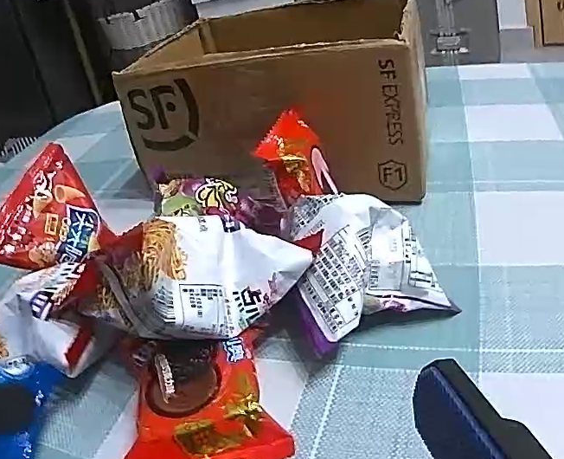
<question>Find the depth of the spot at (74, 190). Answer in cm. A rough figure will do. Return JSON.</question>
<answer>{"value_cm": 31}</answer>
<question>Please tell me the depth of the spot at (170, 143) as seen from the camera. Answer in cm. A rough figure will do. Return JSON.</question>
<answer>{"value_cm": 38}</answer>
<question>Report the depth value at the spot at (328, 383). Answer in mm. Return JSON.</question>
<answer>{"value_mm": 235}</answer>
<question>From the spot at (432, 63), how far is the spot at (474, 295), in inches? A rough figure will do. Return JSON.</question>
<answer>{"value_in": 68}</answer>
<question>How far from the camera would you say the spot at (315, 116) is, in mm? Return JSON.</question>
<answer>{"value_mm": 329}</answer>
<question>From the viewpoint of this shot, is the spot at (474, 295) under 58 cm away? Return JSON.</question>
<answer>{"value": true}</answer>
